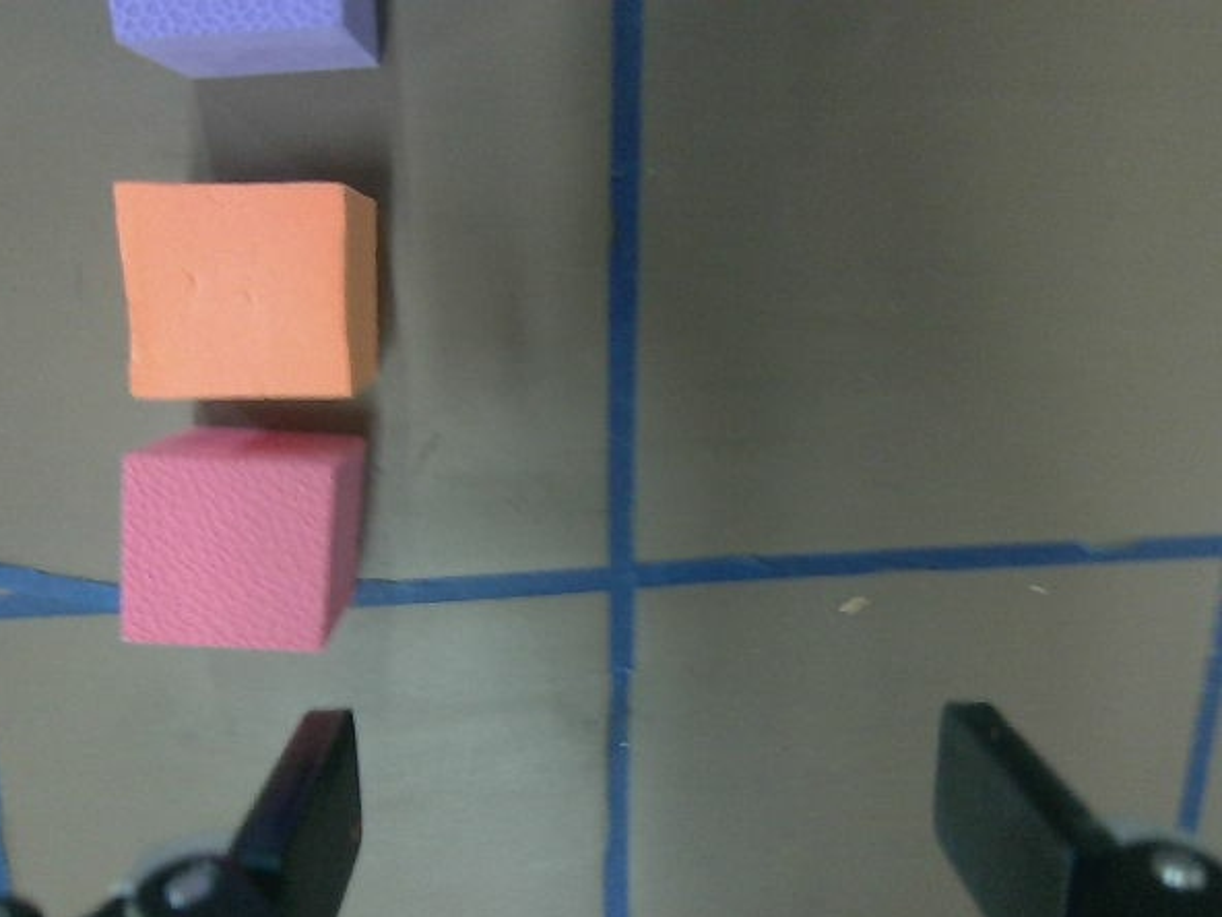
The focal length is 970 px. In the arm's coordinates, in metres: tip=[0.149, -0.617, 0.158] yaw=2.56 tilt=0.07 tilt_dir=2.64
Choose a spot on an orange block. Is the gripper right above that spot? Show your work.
Orange block: pixel (252, 277)
Spot straight below the gripper: (585, 496)
Offset right in the image: about -0.092 m
Offset up in the image: about 0.077 m
Image right, in the arm's axes = (cos(yaw), sin(yaw)) = (cos(2.56), sin(2.56)) = (-0.836, 0.549)
Image up, in the arm's axes = (-sin(yaw), cos(yaw)) = (-0.549, -0.836)
Move = offset right * image right + offset up * image up = -0.092 * (-0.836, 0.549) + 0.077 * (-0.549, -0.836) = (0.035, -0.115) m
New position = tip + move = (0.149, -0.617) + (0.035, -0.115) = (0.184, -0.732) m
Distance to move = sqrt(0.035^2 + (-0.115)^2) = 0.120 m
Lined up (within 0.02 m)? 0.120 >= 0.02, so no
